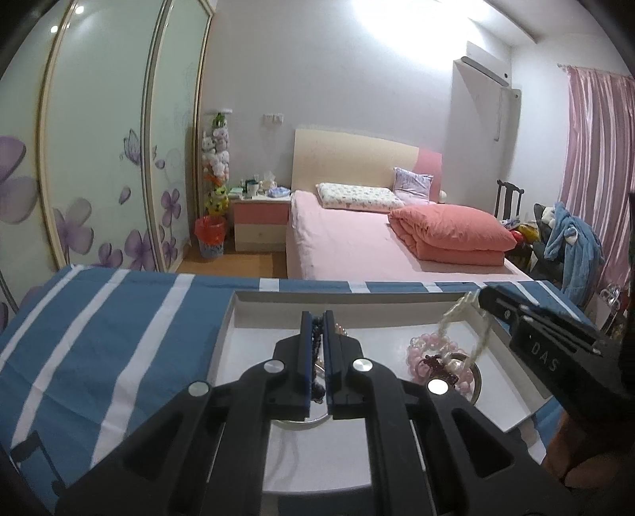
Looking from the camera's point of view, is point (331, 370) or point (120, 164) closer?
point (331, 370)

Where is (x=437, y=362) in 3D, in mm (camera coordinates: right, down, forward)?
(117, 101, 202)

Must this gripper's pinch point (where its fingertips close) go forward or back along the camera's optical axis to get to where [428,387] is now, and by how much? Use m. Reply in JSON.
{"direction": "back", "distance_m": 0.064}

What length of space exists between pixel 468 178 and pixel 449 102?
88.2 cm

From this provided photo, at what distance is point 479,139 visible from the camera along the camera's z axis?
2065 millimetres

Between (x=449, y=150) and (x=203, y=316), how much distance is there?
2.67 meters

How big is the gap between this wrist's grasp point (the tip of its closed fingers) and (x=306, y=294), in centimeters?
14.3

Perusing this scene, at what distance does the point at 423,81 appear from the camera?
175.1cm

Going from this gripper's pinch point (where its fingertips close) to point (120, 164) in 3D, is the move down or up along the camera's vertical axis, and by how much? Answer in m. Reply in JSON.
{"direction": "up", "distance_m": 0.494}

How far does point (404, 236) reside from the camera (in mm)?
1354

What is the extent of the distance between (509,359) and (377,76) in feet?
7.71

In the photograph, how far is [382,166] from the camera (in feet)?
6.72

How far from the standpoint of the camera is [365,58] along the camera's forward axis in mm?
1618

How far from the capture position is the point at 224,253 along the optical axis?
6.266 feet

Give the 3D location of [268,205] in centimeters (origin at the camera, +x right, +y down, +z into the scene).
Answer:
(-36.5, -40.7, 179.8)

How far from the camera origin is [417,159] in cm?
205.3

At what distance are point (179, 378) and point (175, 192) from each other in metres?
1.74

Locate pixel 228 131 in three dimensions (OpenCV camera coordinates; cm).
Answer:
(-76.0, -109.3, 179.1)

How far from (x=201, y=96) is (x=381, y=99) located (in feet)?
5.25

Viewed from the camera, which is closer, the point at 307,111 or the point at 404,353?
the point at 404,353

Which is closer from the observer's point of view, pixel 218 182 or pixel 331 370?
pixel 331 370

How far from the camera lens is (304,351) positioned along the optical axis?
0.292ft

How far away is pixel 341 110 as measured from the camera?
1.84 metres

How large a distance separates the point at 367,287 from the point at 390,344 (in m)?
0.12

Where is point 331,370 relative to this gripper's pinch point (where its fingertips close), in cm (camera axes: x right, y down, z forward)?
(0.5, 0.4, -5.1)

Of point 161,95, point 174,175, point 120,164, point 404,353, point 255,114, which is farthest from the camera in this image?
point 255,114

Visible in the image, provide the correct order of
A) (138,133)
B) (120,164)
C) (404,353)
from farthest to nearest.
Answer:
(138,133), (120,164), (404,353)
